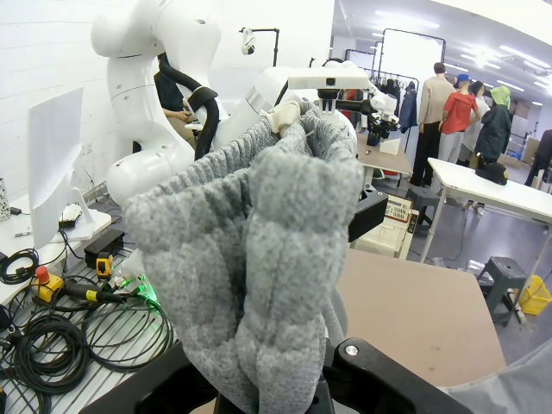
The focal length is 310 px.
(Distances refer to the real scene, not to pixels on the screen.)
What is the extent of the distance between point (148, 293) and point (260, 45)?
243.0 cm

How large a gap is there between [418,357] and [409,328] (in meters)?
0.08

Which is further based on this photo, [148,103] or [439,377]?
[148,103]

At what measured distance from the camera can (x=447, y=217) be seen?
3251mm

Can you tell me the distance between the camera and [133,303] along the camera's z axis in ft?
2.40

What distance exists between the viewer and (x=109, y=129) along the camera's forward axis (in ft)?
9.12

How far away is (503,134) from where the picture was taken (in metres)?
3.00

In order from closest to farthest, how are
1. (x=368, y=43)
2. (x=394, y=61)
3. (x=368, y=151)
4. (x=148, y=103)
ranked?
(x=148, y=103)
(x=368, y=151)
(x=394, y=61)
(x=368, y=43)

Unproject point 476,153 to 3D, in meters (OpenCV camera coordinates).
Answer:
(2.453, -0.757, 3.234)

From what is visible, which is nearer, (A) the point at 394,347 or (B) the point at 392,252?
(A) the point at 394,347

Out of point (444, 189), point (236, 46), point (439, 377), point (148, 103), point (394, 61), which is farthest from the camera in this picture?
point (394, 61)

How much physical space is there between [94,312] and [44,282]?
0.561ft

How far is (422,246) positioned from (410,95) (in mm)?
2066

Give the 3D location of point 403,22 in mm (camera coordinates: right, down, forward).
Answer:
(2087, -3171, 4155)

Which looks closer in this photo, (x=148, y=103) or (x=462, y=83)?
(x=148, y=103)

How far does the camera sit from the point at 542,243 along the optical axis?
9.338 feet

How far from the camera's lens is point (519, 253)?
2.62 meters

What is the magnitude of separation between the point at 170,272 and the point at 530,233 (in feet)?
14.69

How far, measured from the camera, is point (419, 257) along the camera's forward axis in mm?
2503

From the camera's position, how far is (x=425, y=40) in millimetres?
3522

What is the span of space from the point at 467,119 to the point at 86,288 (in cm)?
389.1

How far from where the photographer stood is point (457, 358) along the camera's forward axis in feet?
1.63

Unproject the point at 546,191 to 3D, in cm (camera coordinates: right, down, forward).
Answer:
(407.6, -37.4, 343.4)
